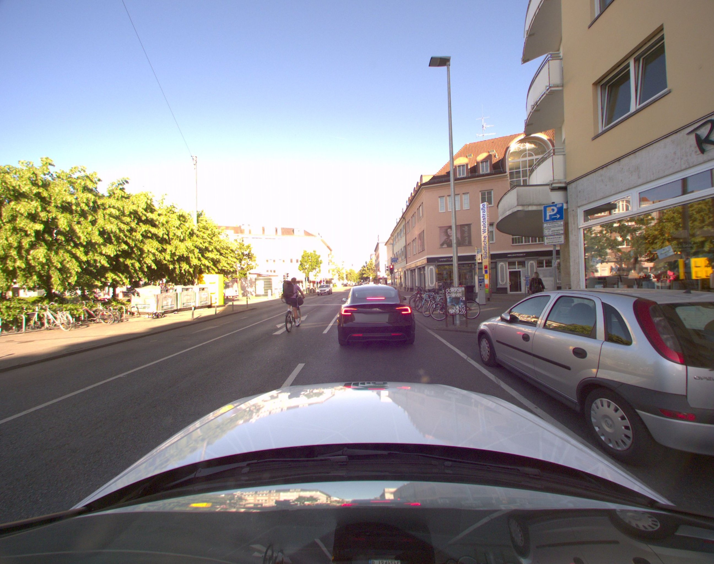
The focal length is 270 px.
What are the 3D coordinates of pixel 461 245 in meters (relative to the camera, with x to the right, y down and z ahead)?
(9.76, -3.40, 26.13)

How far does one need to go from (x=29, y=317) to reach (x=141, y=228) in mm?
5924

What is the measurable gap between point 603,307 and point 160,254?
61.9ft

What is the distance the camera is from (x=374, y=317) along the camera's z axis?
5861mm

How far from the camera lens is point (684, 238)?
8.52m

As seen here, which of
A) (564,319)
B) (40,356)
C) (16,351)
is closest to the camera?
(564,319)

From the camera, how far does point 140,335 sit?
928 centimetres

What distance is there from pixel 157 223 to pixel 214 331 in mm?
9979

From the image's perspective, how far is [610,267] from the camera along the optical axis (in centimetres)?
801

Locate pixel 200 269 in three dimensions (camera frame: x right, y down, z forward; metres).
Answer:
(-12.44, -0.83, 20.64)

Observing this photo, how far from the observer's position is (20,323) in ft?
32.5

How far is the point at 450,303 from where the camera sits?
8.57 m

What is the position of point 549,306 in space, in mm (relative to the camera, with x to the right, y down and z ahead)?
(2298, 315, 3271)

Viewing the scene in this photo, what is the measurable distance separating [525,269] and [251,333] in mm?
24367

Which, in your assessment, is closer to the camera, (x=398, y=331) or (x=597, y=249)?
(x=398, y=331)

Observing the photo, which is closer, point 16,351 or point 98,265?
point 16,351

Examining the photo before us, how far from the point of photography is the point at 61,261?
10683 millimetres

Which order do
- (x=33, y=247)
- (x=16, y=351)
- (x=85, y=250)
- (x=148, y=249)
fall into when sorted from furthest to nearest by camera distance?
(x=148, y=249), (x=85, y=250), (x=33, y=247), (x=16, y=351)

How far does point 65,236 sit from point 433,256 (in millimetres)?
25175

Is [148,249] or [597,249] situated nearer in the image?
[597,249]

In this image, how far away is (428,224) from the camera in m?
27.3

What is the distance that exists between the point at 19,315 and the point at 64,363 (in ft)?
23.0

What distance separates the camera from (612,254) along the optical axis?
27.0 feet
